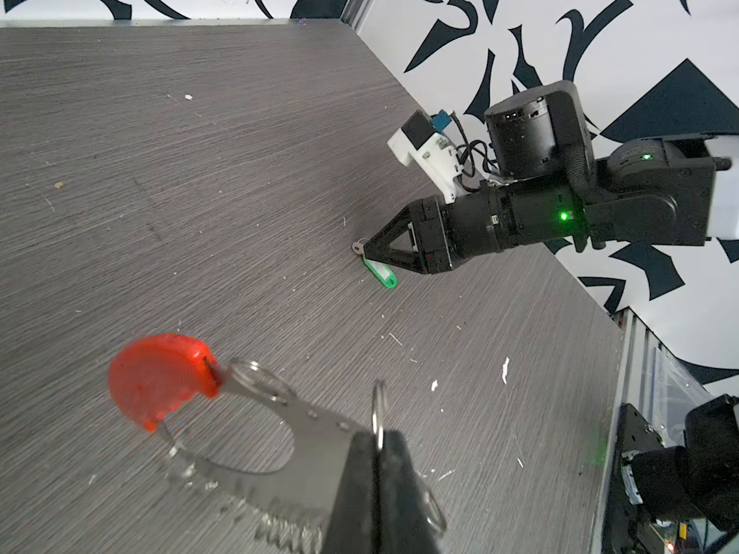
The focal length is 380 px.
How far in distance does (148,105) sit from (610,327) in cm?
71.7

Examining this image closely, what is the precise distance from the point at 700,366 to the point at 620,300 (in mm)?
159

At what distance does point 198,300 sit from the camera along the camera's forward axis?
12.34 inches

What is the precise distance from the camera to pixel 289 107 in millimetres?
489

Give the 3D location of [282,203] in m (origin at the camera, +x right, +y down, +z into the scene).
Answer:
(-0.093, -0.075, 0.405)

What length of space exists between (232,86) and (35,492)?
0.403 meters

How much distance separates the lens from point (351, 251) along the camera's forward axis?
42.4 centimetres

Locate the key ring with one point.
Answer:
[264,380]

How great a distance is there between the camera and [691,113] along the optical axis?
20.33 inches

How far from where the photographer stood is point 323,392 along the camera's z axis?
333mm

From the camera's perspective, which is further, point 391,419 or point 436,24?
point 436,24

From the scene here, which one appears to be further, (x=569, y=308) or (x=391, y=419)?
(x=569, y=308)

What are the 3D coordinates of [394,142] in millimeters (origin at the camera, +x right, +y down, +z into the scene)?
(24, -125, 367)

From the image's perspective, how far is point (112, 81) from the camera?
14.42 inches

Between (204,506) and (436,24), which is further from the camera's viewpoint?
(436,24)

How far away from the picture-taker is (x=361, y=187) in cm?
48.7

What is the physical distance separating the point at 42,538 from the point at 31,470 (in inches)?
1.31

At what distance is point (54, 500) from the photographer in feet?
0.734
